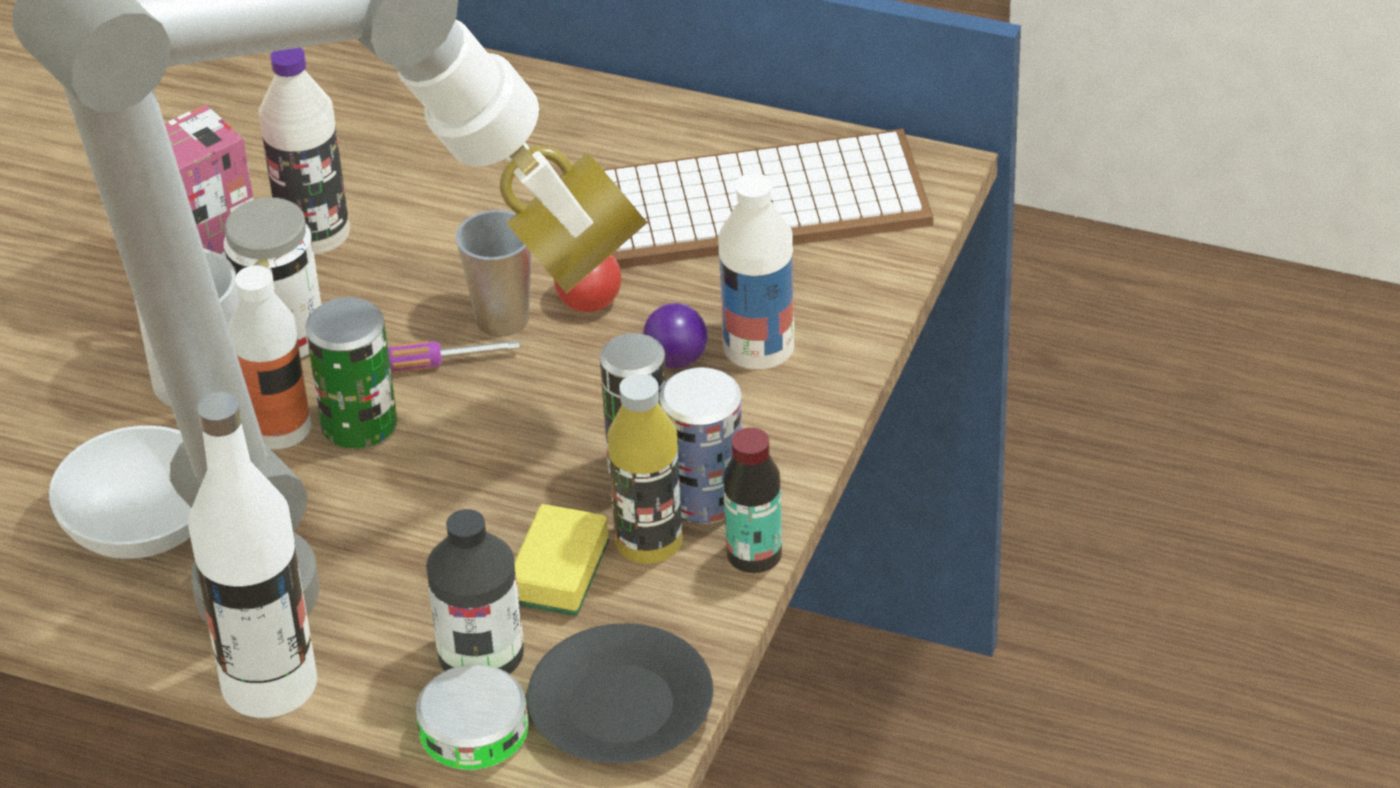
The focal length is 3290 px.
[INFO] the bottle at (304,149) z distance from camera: 2.91 m.
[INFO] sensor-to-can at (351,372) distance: 2.74 m.
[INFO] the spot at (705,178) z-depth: 3.03 m.
